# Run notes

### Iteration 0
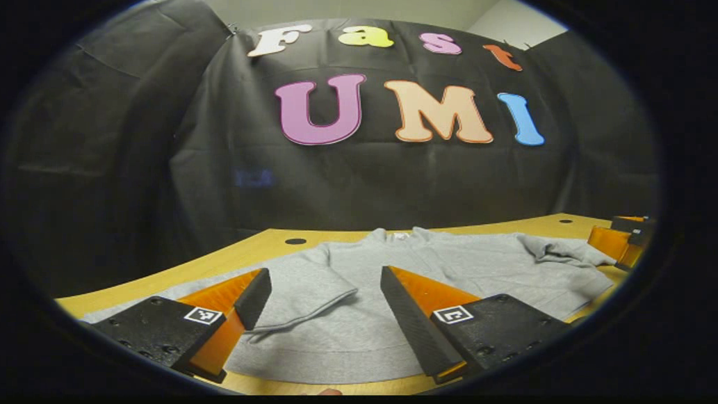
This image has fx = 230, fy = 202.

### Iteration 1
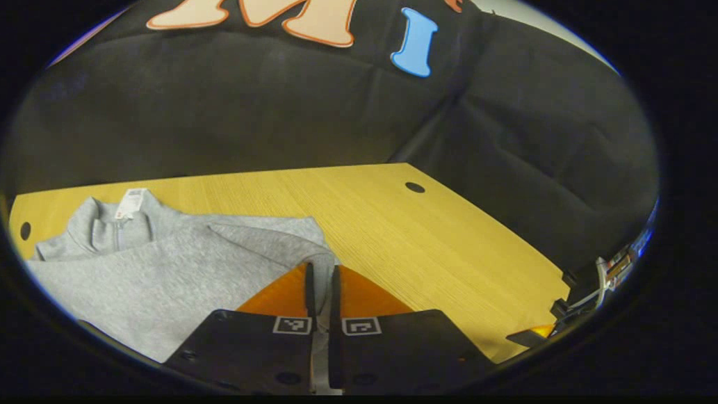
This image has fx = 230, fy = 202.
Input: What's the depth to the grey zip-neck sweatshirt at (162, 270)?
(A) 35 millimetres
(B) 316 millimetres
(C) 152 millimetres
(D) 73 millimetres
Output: (C)
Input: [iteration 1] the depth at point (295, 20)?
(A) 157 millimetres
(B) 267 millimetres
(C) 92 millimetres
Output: (B)
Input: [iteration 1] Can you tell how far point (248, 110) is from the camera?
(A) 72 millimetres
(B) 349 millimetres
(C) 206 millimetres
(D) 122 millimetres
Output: (B)
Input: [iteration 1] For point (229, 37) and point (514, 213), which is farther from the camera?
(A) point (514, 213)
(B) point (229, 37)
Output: (A)
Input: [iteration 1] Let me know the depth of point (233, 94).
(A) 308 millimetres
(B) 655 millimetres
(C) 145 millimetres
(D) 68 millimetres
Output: (A)
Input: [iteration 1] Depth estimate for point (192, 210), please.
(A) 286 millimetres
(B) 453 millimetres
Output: (A)
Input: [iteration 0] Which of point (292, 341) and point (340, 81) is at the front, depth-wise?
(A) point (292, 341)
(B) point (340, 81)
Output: (A)
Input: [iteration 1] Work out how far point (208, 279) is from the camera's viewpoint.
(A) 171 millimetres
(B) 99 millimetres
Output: (A)
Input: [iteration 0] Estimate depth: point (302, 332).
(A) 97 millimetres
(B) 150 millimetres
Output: (B)
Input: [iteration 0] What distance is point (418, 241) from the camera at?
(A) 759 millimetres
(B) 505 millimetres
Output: (B)
